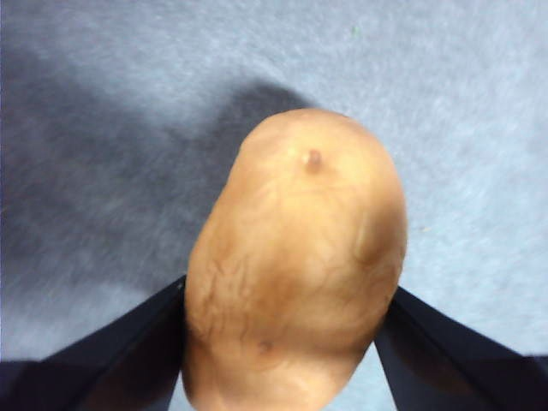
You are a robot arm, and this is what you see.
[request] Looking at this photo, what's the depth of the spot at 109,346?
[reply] 8.4 cm
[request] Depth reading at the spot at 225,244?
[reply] 8.8 cm
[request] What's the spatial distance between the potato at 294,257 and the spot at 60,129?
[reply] 10.5 cm
